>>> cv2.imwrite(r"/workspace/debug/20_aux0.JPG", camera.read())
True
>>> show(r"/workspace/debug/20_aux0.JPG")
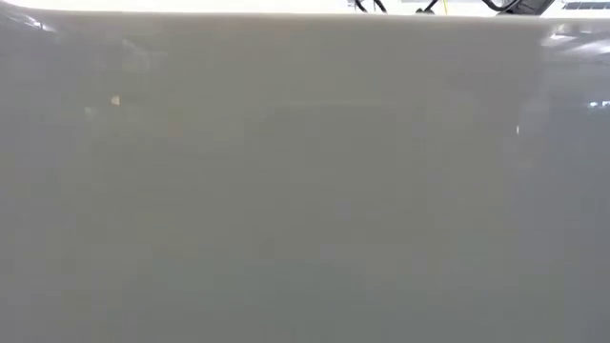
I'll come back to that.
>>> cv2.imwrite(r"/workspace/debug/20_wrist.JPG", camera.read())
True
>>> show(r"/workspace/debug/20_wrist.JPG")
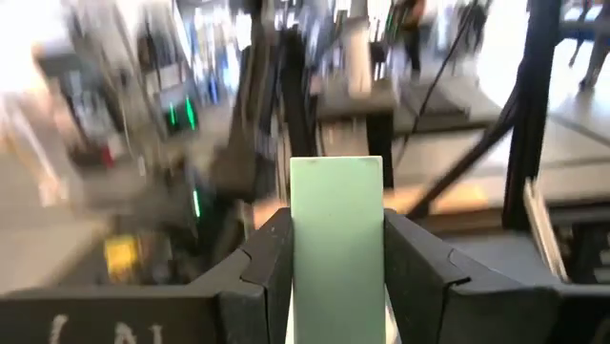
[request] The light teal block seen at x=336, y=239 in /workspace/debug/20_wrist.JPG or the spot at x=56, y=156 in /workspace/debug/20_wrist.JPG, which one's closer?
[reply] the light teal block seen at x=336, y=239 in /workspace/debug/20_wrist.JPG
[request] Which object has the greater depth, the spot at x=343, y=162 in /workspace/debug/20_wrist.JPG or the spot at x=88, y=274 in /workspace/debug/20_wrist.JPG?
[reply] the spot at x=88, y=274 in /workspace/debug/20_wrist.JPG
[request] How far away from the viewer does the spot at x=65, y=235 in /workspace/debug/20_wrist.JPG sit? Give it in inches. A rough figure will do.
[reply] 105 inches
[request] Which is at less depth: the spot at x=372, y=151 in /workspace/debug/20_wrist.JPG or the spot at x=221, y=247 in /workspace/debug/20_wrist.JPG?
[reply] the spot at x=221, y=247 in /workspace/debug/20_wrist.JPG
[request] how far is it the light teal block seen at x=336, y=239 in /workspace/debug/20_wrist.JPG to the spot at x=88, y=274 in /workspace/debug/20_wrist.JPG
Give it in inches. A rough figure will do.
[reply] 104 inches
